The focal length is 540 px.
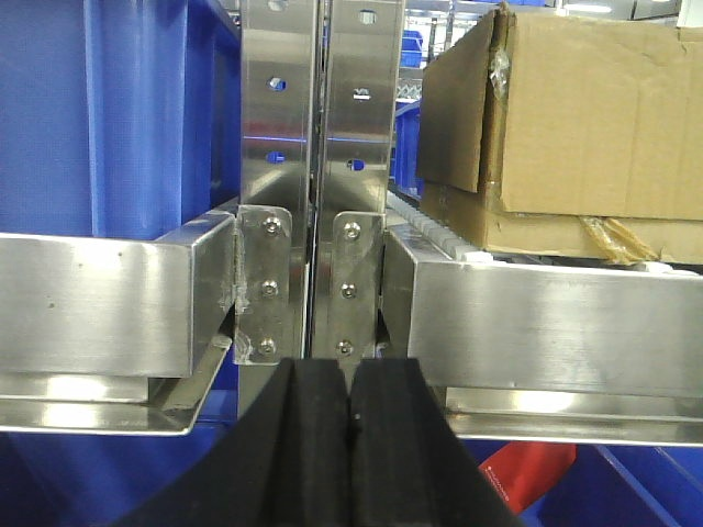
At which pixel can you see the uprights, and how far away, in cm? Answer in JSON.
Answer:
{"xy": [319, 132], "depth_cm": 37.6}

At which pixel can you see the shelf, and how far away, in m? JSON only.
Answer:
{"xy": [99, 305], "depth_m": 0.273}

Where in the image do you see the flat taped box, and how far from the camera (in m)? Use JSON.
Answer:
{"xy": [527, 236], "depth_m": 0.359}

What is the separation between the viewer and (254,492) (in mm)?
69

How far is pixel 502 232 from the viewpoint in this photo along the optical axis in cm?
35.8

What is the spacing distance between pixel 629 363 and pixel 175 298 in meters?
0.25

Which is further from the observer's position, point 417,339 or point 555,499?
point 555,499

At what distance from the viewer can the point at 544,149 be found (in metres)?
0.40

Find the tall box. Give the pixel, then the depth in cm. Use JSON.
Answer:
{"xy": [593, 111], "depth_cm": 42.0}

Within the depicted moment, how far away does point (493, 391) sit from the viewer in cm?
31.4

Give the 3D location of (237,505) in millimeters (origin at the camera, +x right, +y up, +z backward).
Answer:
(-12, -32, -66)

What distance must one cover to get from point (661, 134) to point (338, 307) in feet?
0.92

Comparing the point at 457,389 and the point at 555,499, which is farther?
the point at 555,499

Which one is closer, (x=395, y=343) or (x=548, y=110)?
(x=395, y=343)

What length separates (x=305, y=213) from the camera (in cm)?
39.0

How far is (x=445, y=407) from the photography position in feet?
1.07

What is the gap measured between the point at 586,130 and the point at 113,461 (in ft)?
2.79

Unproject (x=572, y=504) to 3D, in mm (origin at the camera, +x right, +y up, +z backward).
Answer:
(377, -432, -890)

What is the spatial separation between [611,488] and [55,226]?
0.86 meters

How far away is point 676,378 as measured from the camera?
30.7 centimetres

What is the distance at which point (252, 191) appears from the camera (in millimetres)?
372
